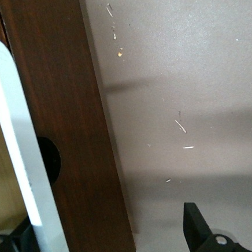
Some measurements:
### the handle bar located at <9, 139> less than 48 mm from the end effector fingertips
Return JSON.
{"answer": false}

